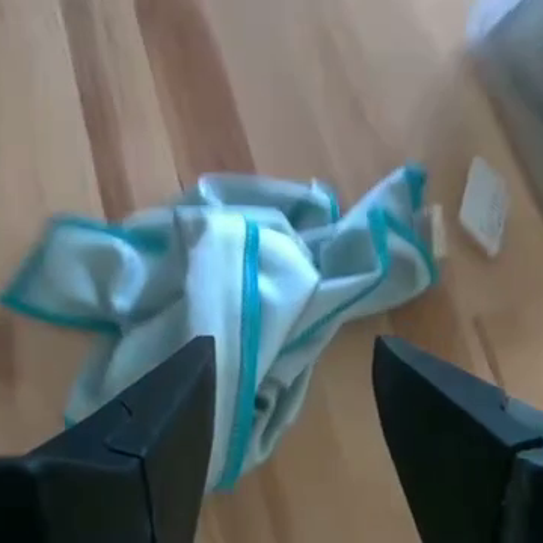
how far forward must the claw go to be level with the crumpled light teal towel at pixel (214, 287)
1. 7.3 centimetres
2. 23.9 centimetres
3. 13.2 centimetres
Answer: 1.
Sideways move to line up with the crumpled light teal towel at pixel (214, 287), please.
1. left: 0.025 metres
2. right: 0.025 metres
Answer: 1.
